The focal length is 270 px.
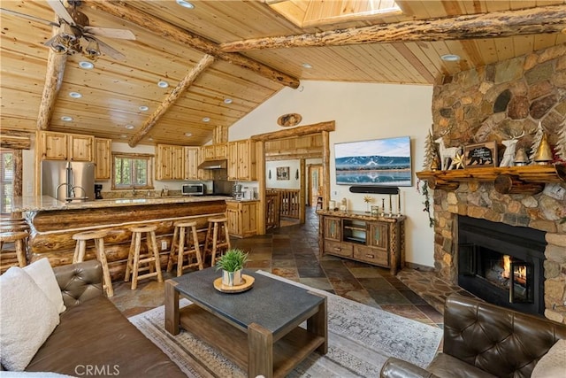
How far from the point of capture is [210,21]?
3490mm

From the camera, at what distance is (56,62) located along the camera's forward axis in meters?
3.92

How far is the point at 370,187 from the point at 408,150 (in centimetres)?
84

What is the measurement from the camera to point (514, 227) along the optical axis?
111 inches

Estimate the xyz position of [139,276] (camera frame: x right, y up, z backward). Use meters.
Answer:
(-1.86, -1.13, -3.50)

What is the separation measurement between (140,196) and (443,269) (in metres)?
7.22

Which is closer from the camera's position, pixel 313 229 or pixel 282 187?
pixel 313 229

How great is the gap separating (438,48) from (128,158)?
24.7 ft

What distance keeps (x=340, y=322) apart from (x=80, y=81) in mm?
5472

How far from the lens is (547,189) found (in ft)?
8.16

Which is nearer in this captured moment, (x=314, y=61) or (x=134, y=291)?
(x=134, y=291)

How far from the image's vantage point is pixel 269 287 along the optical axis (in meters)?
2.37

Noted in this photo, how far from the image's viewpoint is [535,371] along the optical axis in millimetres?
1081

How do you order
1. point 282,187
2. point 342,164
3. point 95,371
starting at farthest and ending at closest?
point 282,187 → point 342,164 → point 95,371

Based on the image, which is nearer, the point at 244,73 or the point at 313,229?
the point at 244,73

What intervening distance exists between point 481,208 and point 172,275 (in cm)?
417

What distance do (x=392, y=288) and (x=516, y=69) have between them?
110 inches

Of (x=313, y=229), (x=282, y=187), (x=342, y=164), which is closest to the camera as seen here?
(x=342, y=164)

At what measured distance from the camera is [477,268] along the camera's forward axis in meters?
3.40

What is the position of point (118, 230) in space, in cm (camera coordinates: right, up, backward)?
(-226, -57, -373)

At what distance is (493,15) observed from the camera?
212cm

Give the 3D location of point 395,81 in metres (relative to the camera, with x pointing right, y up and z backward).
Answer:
(1.77, 1.68, -4.24)

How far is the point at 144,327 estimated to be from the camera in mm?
2586
